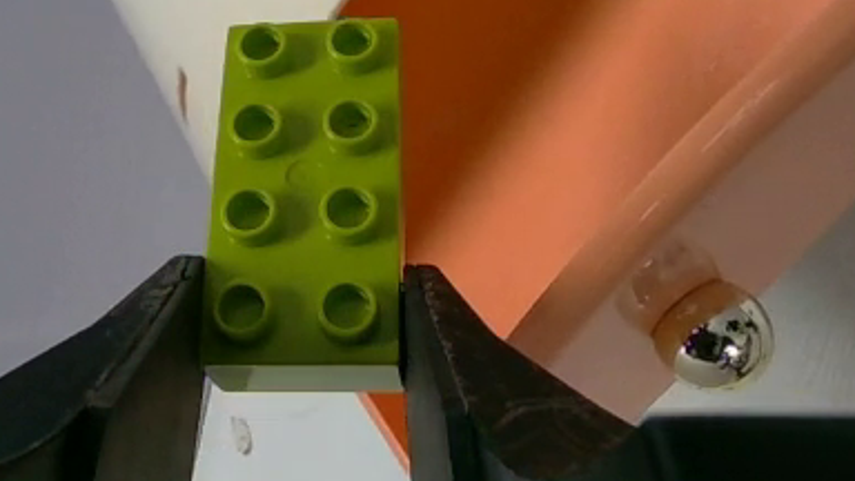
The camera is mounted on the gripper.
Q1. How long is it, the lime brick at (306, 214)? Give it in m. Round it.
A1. 0.06 m

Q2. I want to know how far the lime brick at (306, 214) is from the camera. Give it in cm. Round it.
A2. 14 cm

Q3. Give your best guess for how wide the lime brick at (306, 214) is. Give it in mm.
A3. 30 mm

